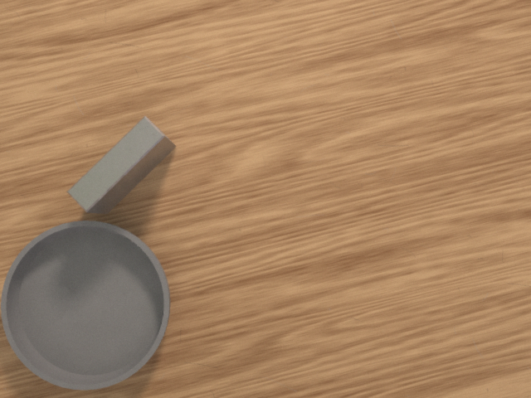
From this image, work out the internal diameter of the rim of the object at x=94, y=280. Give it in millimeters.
~86 mm

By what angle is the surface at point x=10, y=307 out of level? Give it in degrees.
~83°

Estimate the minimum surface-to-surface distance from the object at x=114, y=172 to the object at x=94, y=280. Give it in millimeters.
~4 mm

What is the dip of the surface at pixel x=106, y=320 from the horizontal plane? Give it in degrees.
~0°

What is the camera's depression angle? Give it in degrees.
~87°

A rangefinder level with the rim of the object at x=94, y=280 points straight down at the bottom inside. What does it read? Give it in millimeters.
~12 mm

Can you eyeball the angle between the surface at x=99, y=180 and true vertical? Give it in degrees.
~90°

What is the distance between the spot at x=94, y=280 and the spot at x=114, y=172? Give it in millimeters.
~72 mm

